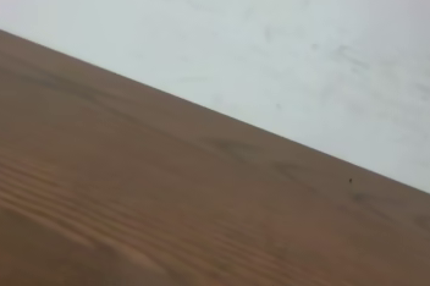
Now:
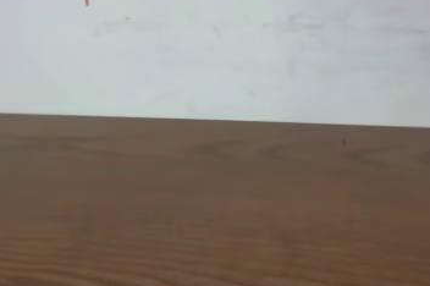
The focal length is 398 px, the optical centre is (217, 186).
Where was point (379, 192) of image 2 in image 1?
[373, 239]
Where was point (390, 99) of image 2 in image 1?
[403, 155]
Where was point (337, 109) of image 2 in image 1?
[352, 148]
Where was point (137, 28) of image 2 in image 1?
[192, 5]
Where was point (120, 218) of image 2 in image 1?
[125, 184]
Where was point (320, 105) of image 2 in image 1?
[338, 139]
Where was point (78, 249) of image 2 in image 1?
[78, 203]
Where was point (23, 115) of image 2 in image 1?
[48, 50]
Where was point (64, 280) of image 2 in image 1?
[57, 229]
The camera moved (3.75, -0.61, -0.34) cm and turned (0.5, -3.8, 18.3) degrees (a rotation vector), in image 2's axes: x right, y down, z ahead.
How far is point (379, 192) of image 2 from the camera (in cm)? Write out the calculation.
In image 1: (373, 239)
Lens distortion: small
Corrected for the turn = (373, 239) rotated by (-0.5, 3.8, -18.3) degrees = (414, 187)
Disparity in x = 414 - 379 = 35 px
Pixels from centre = 414 - 217 = 197 px
Depth = (focal length * move right - pixels from centre * move ahead) / disparity = (398 * 3.75 - 197 * (-0.34)) / 35 = (1492.5 - (-66.98)) / 35 = 1559.48 / 35 = 44.6 cm
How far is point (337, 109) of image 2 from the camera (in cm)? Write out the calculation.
In image 1: (352, 148)
Lens distortion: small
Corrected for the turn = (352, 148) rotated by (-0.5, 3.8, -18.3) degrees = (363, 105)
Disparity in x = 363 - 337 = 26 px
Pixels from centre = 363 - 217 = 146 px
Depth = (focal length * move right - pixels from centre * move ahead) / disparity = (398 * 3.75 - 146 * (-0.34)) / 26 = (1492.5 - (-49.64)) / 26 = 1542.14 / 26 = 59.3 cm
